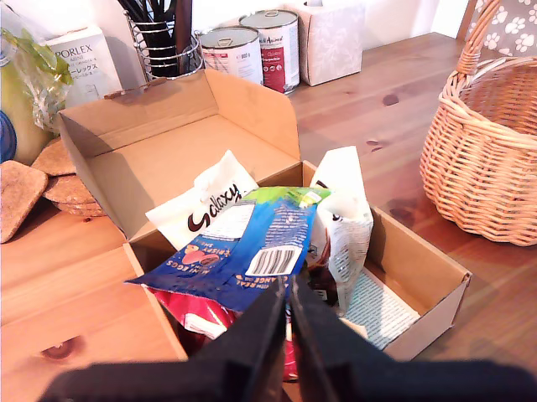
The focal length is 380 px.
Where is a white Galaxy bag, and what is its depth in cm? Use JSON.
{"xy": [205, 210], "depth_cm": 35.0}
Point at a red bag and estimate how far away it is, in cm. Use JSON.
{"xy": [197, 314], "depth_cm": 22.4}
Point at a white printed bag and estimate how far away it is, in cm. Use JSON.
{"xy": [344, 221], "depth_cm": 29.6}
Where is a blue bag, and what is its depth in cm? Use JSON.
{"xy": [244, 252], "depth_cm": 26.4}
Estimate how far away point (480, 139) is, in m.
0.325
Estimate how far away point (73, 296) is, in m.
0.372
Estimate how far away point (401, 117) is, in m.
0.592
